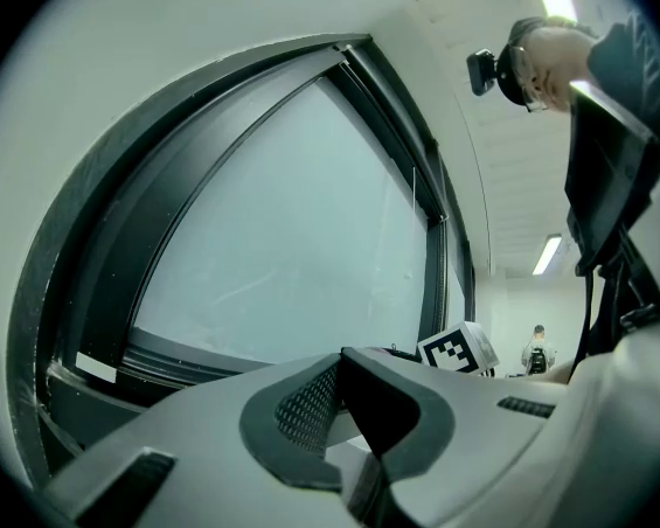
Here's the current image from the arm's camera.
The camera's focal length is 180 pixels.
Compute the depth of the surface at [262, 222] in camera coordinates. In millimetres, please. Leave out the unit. 253
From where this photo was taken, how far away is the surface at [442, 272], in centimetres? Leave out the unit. 69.6
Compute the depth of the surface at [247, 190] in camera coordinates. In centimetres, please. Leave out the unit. 23.9
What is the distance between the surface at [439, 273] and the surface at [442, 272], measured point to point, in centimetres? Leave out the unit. 1.2
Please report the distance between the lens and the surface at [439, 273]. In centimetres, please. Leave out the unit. 70.0
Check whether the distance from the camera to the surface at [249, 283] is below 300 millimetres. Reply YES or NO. YES
